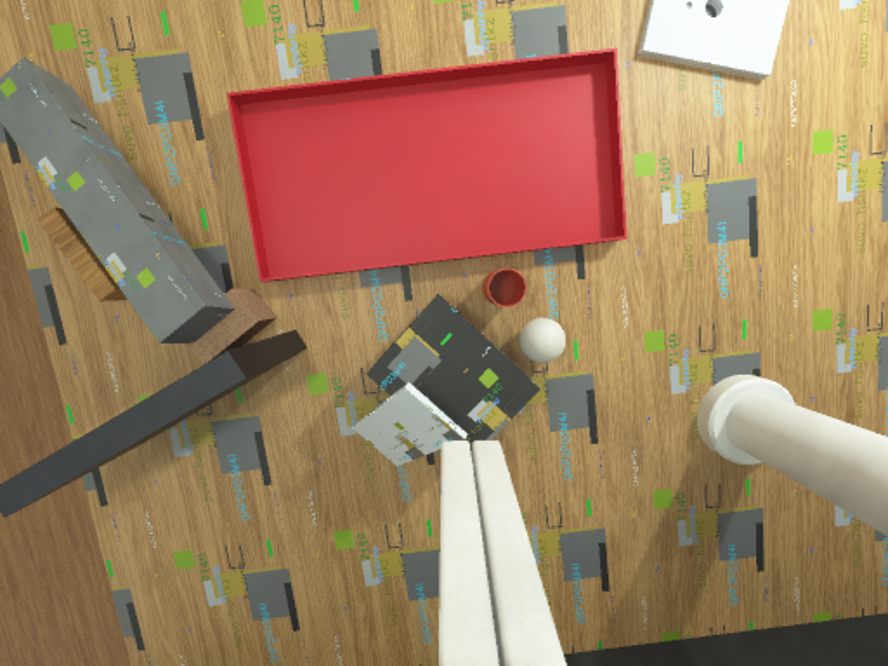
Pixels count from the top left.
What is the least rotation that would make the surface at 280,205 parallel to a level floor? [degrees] 0 deg
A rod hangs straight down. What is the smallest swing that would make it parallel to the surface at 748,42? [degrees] 90 deg
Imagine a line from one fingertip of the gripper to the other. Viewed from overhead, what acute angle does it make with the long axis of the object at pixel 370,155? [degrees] 6 deg
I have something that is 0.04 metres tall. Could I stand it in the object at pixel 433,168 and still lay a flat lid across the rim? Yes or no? no
